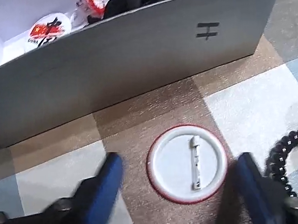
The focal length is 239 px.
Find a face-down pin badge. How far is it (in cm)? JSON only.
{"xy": [189, 163], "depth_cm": 12.0}
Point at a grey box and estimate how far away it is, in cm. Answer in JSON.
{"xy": [117, 50], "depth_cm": 9.8}
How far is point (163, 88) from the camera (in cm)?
14.1
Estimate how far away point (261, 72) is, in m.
0.15
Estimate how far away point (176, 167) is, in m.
0.12
